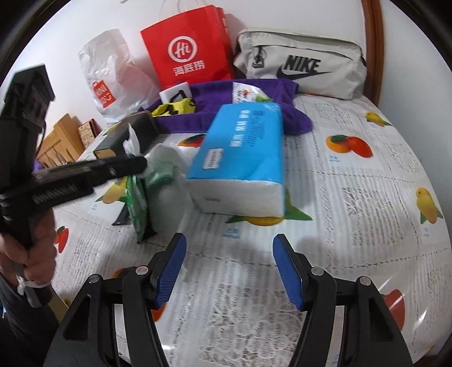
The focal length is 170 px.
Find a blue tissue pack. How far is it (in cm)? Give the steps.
Location: (239, 144)
Opposite edges: (192, 160), (283, 159)
Span in the image = √((283 - 192)² + (160 - 159)²) = 91 px
Actual span ≈ 8.5 cm
Depth = focal length · actual span / span in the image = 170 · 8.5 / 91 = 15.9 cm
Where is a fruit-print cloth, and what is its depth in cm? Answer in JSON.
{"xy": [352, 197], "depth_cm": 16.6}
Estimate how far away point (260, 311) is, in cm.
11.8
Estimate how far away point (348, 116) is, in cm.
27.3
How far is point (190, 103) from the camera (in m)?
0.346
